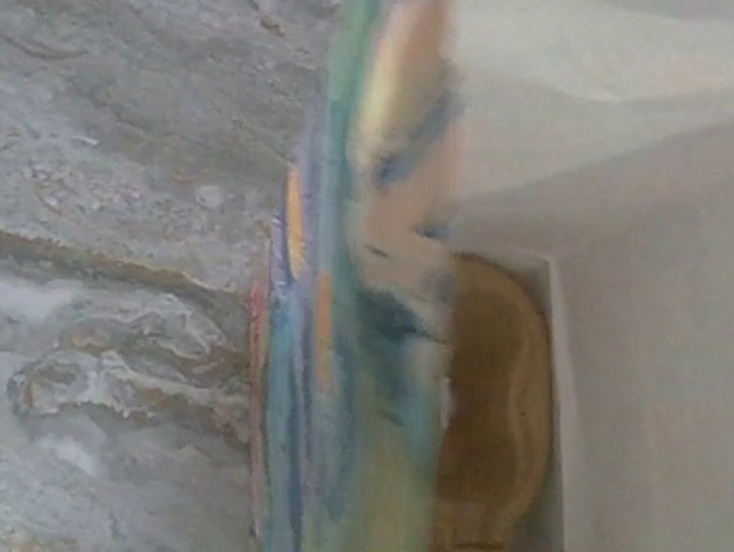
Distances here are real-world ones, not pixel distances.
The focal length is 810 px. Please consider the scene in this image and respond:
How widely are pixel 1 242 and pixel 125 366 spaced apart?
0.224 ft

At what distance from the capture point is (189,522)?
0.32m

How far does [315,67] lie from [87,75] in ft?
0.31

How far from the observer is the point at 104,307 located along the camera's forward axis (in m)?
0.33

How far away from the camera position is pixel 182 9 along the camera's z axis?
1.172ft

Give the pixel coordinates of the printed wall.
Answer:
(362, 323)

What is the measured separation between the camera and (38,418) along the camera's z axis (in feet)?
1.03

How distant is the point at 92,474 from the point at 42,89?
0.16 m

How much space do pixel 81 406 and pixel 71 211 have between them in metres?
0.08

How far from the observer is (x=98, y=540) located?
1.017 feet

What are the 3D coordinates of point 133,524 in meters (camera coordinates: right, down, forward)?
(-0.090, 0.095, 0.313)

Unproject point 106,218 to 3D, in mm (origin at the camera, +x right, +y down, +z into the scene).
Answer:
(-105, -23, 334)

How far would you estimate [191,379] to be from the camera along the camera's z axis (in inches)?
12.90

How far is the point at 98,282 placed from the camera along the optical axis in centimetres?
32.9

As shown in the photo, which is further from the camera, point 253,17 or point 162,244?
point 253,17

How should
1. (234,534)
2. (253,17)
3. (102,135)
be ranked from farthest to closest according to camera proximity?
(253,17)
(102,135)
(234,534)

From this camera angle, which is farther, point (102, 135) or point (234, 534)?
point (102, 135)

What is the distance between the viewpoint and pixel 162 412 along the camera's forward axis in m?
0.32
